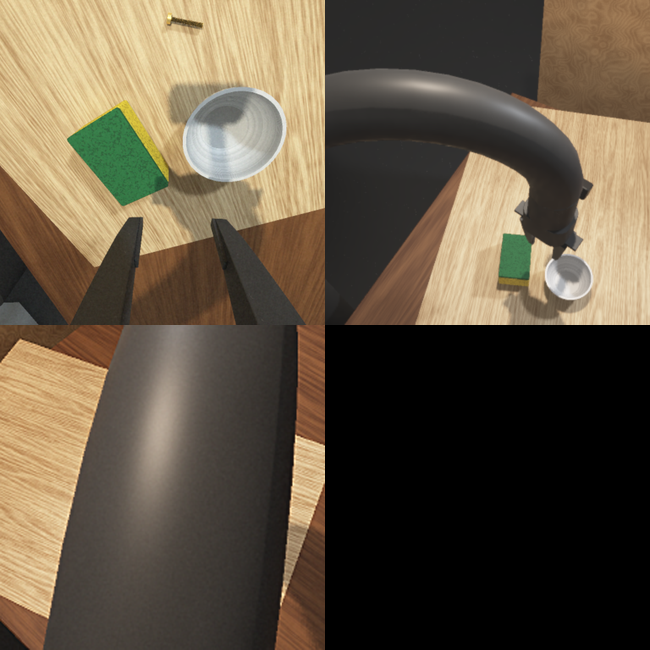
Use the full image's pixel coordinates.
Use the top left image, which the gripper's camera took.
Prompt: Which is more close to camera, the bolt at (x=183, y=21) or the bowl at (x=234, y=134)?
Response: the bolt

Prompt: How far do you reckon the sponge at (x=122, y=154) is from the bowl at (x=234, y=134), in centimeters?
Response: 11.6 cm

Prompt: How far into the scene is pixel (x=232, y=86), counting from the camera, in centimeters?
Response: 18.4 cm

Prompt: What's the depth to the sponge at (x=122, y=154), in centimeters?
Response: 17.8 cm

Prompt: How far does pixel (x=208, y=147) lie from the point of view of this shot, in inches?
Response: 8.2 in

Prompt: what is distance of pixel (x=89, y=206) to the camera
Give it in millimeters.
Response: 262 mm

